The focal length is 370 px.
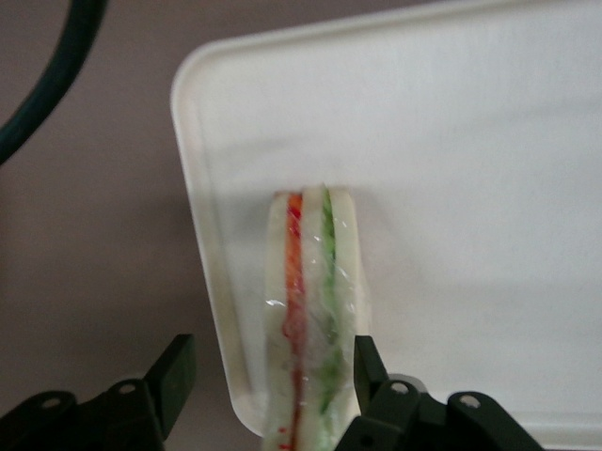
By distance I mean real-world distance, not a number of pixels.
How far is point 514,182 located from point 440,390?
14.3 cm

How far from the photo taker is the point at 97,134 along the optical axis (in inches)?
9.21

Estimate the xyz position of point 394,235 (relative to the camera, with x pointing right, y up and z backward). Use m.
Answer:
(0.055, -0.003, -0.220)

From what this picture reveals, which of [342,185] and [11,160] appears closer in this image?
[342,185]

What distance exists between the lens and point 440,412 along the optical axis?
0.346ft

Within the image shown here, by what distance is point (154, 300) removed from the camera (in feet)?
0.862

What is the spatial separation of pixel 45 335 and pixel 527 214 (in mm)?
354

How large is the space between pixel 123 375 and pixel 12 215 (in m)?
0.145

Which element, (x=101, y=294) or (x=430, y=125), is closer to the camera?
(x=430, y=125)

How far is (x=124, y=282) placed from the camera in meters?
0.262

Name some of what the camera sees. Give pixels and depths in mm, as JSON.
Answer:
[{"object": "wrapped sandwich", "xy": [313, 309], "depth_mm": 166}, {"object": "smooth tray", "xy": [470, 141], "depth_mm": 200}]

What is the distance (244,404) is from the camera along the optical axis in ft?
0.872

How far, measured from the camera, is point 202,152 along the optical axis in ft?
0.726

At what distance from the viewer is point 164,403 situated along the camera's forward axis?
0.119 metres

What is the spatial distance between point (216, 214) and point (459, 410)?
0.175m

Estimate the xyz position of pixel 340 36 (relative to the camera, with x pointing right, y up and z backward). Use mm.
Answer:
(20, 104, -195)

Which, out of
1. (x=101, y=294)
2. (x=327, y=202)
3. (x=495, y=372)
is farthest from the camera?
(x=101, y=294)

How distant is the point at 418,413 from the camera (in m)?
0.103
